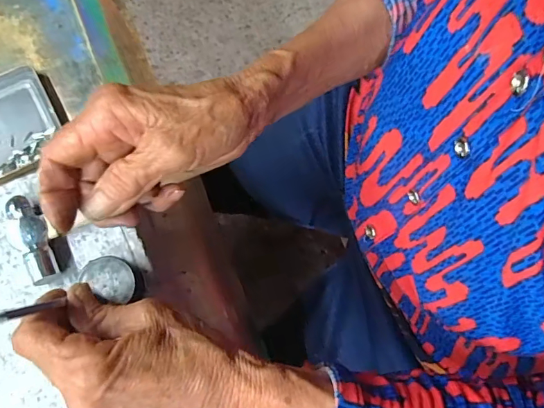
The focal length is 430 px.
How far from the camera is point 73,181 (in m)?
0.233

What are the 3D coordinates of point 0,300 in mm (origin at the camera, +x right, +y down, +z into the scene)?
(-181, 65, 293)

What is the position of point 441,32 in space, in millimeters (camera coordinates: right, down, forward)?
(94, -95, 239)

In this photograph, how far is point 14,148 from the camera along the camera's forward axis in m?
0.409

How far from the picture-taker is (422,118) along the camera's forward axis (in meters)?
0.268

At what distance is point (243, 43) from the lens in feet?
3.561

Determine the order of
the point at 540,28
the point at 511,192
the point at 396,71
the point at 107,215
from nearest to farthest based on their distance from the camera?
the point at 540,28, the point at 511,192, the point at 107,215, the point at 396,71

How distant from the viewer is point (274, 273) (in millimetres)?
957

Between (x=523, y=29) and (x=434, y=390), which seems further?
(x=434, y=390)

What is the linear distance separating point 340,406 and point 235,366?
5.9 centimetres

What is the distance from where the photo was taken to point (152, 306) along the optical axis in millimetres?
229

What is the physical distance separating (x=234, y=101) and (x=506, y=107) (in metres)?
0.132

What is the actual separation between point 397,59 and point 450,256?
0.423ft

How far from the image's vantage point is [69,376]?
194mm

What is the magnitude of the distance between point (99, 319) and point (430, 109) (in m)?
0.224

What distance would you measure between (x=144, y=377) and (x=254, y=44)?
100.1cm

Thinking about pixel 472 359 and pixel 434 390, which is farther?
pixel 472 359

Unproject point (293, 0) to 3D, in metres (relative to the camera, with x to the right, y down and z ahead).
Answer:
(0.056, -0.517, 1.103)

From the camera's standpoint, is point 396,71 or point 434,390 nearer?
point 434,390

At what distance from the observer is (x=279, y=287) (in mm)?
943

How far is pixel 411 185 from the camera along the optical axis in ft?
0.965

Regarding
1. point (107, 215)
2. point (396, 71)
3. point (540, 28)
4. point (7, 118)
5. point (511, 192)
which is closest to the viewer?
point (540, 28)

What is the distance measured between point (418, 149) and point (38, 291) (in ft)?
0.884
